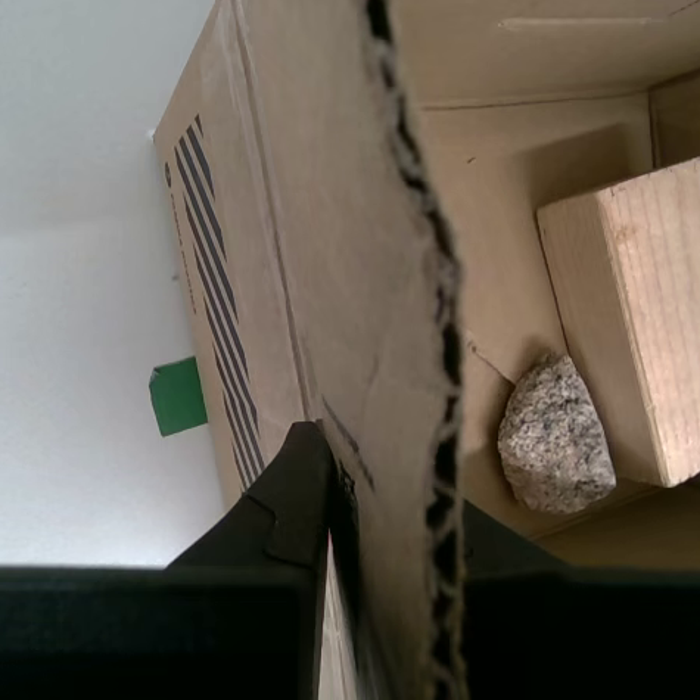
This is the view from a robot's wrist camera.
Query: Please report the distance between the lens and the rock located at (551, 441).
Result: 23.8 cm from the camera.
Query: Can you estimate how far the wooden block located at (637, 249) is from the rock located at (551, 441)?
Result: The distance is about 8.2 cm.
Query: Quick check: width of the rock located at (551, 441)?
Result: roughly 4.2 cm
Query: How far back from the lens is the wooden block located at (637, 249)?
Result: I'd estimate 21.9 cm.
